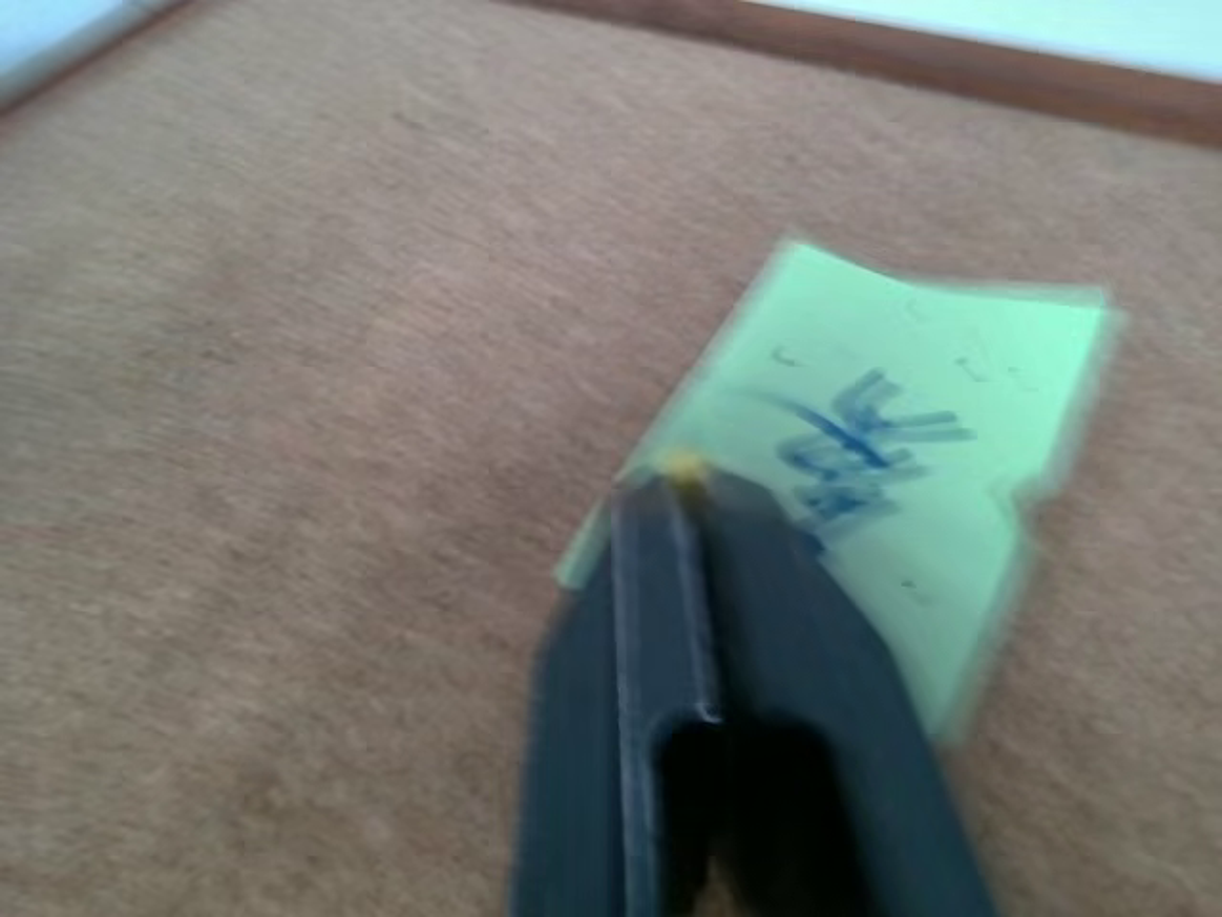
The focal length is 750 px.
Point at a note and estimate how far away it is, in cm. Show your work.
Pixel: (905, 411)
Edges: (736, 311), (1022, 515)
Apparent size = √((1022 − 736)² + (515 − 311)²) = 351 px
Actual size ≈ 5.4 cm
Distance from the camera = focal length × actual size ÷ apparent size = 750 × 5.4 ÷ 351 = 11.5 cm
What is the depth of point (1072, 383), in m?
0.107
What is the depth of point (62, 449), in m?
0.132
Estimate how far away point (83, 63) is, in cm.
22.5
